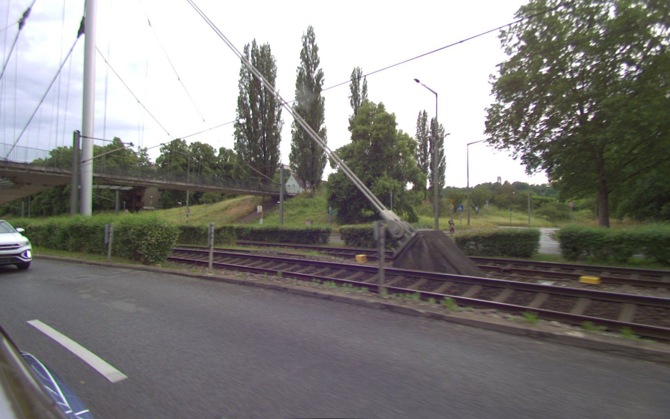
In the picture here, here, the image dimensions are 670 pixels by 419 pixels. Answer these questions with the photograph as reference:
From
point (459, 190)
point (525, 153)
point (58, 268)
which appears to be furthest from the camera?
point (459, 190)

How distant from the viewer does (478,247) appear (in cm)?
1434

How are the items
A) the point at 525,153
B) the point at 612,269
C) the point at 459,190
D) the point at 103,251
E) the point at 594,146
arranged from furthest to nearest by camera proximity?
the point at 459,190 → the point at 525,153 → the point at 594,146 → the point at 103,251 → the point at 612,269

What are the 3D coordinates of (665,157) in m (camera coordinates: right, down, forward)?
(18.17, -2.65, 18.84)

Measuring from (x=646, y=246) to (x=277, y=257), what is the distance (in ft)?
38.9

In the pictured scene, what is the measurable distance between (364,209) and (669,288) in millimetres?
40731

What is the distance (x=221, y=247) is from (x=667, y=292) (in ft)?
52.4

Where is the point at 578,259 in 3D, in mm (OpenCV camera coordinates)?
(8504, 1696, 11910)

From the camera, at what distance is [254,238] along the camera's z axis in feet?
81.9

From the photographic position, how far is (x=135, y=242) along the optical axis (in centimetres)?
1163

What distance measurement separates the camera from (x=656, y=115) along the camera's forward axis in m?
17.2

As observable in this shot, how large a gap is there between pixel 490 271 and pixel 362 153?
103 ft

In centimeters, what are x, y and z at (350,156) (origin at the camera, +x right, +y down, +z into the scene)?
(271, -650, 4540)

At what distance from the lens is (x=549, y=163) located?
2286 centimetres

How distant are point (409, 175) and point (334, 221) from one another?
1109 cm

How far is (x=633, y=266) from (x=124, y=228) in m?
16.4

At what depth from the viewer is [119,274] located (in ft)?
31.1

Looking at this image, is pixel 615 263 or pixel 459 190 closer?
pixel 615 263

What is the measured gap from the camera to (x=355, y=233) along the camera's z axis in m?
18.7

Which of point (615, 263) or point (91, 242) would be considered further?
point (91, 242)

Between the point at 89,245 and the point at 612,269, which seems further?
the point at 89,245

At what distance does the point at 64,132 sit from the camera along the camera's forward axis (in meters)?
36.4

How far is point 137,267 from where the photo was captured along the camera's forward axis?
9.73 meters
